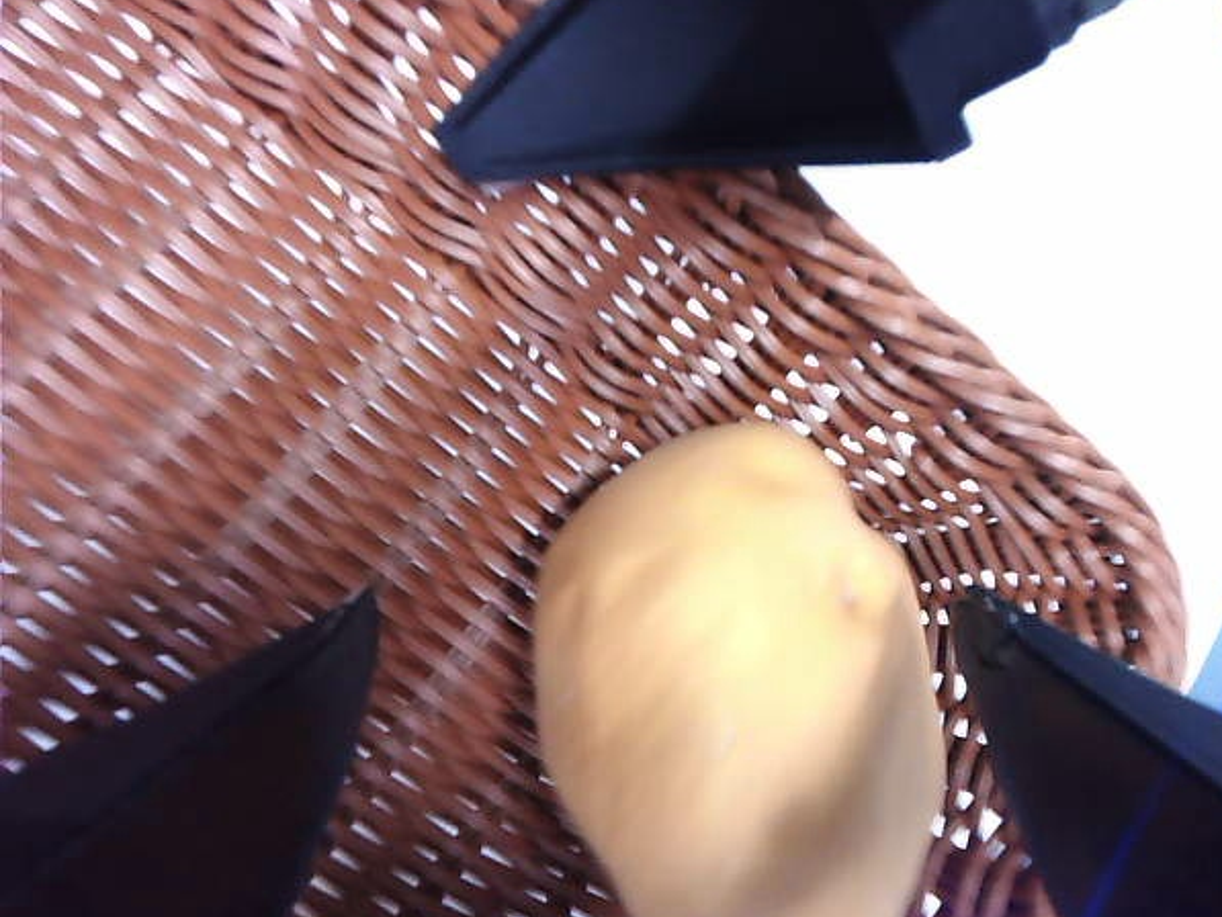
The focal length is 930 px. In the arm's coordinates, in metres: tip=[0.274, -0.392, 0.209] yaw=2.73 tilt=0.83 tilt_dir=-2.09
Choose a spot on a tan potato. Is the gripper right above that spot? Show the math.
Tan potato: at (737, 680)
Where the gripper would land: (658, 647)
Offset right in the picture ≈ 0.011 m
Offset up in the picture ≈ -0.006 m
Picture right, in the arm's axes = (cos(yaw), sin(yaw)) = (cos(2.73), sin(2.73)) = (-0.916, 0.400)
Picture up, in the arm's axes = (-sin(yaw), cos(yaw)) = (-0.400, -0.916)
Move = offset right * picture right + offset up * picture up = 0.011 * (-0.916, 0.400) + (-0.006) * (-0.400, -0.916) = (-0.008, 0.010) m
Goal = tip + move = (0.274, -0.392) + (-0.008, 0.010) = (0.266, -0.382) m
Length of the move = sqrt((-0.008)^2 + 0.010^2) = 0.013 m
Lined up (within 0.02 m)? 0.013 < 0.02, so yes
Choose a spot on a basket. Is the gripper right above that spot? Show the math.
Basket: at (269, 351)
Where the gripper would land: (658, 647)
Offset right in the picture ≈ -0.077 m
Offset up in the picture ≈ 0.064 m
Picture right, in the arm's axes = (cos(yaw), sin(yaw)) = (cos(2.73), sin(2.73)) = (-0.916, 0.400)
Picture up, in the arm's axes = (-sin(yaw), cos(yaw)) = (-0.400, -0.916)
Move = offset right * picture right + offset up * picture up = -0.077 * (-0.916, 0.400) + 0.064 * (-0.400, -0.916) = (0.045, -0.089) m
Goal = tip + move = (0.274, -0.392) + (0.045, -0.089) = (0.319, -0.481) m
Length of the move = sqrt(0.045^2 + (-0.089)^2) = 0.100 m
Lined up (within 0.02 m)? 0.100 >= 0.02, so no
